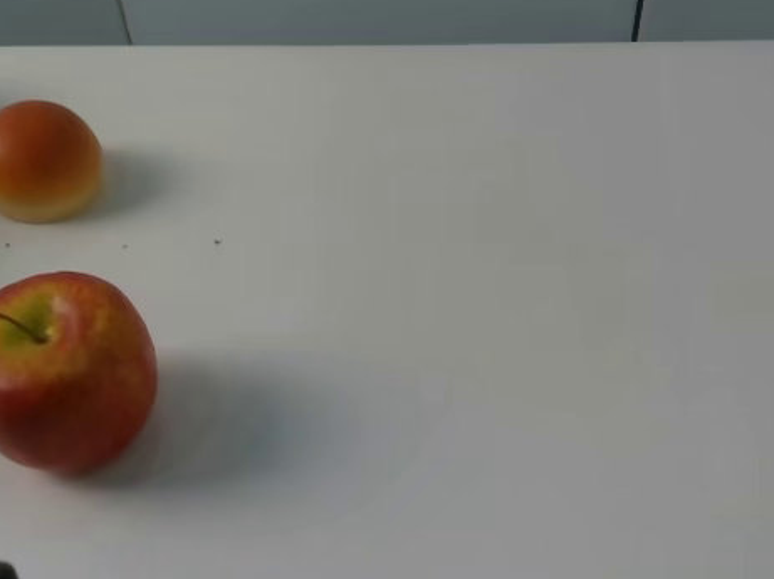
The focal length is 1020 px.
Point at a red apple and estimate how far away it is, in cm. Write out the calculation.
Position in the image: (54, 353)
Edge pixels: (14, 284), (104, 464)
Span in the image = sqrt((104 - 14)^2 + (464 - 284)^2) = 201 px
Physical span: about 8.3 cm
Depth = focal length * physical span / span in the image = 1020 * 8.3 / 201 = 42.1 cm
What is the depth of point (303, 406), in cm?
45.8
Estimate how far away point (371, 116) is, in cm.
59.3
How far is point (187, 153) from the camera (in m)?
0.575
